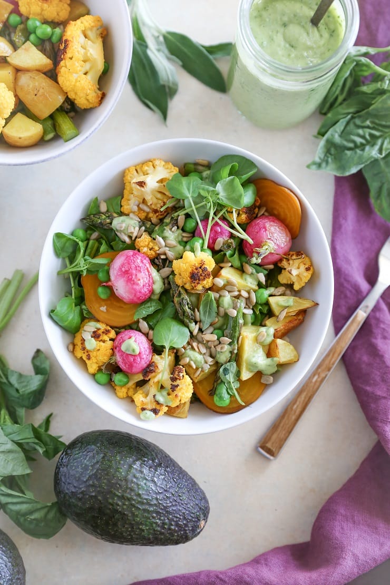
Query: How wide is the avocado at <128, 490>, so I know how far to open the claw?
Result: Roughly 7.6 cm
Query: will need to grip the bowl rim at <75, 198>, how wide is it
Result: Roughly 20.7 cm
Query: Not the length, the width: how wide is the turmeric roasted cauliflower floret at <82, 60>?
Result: Roughly 3.3 cm
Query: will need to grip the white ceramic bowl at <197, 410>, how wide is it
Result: Roughly 20.7 cm
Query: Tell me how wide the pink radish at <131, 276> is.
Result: Roughly 3.3 cm
